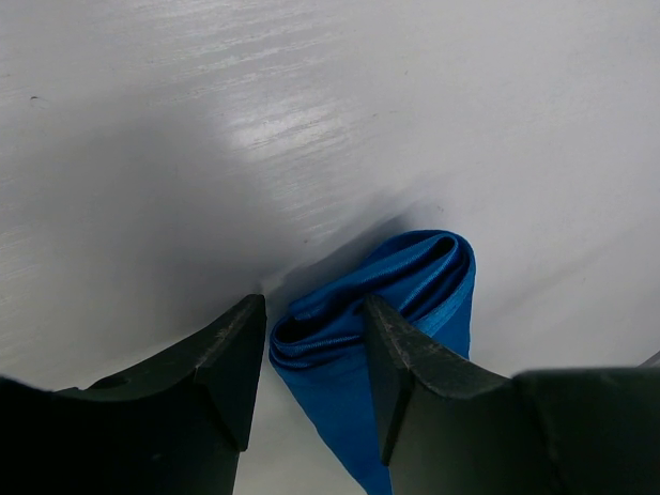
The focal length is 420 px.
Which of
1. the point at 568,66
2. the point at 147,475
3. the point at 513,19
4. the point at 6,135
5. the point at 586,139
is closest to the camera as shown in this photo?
the point at 147,475

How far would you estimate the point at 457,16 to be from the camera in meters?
0.131

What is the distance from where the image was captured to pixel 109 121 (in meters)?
0.098

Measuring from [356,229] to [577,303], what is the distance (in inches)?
8.98

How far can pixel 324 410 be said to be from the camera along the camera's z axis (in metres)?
0.167

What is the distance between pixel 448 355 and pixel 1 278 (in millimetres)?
109

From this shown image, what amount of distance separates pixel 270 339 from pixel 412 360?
0.076m

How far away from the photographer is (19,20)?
8.2cm

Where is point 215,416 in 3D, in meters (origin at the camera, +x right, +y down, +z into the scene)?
(-0.022, 0.033, 0.081)

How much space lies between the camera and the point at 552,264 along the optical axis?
250 mm

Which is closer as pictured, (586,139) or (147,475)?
(147,475)

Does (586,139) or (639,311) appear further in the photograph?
(639,311)

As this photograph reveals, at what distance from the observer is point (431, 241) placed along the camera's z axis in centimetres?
15.3

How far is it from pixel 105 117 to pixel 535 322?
10.91 inches

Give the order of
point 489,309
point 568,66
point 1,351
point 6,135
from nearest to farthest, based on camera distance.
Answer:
point 6,135 → point 1,351 → point 568,66 → point 489,309

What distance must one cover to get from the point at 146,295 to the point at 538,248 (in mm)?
202

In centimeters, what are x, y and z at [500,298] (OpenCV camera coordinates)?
(9.7, 2.9, 23.8)

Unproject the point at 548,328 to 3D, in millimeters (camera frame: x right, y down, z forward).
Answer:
(157, 59, 298)

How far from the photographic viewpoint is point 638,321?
406mm

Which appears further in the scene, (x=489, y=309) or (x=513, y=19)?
(x=489, y=309)

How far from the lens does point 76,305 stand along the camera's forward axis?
11.6cm

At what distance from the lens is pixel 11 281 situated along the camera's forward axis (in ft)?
0.344
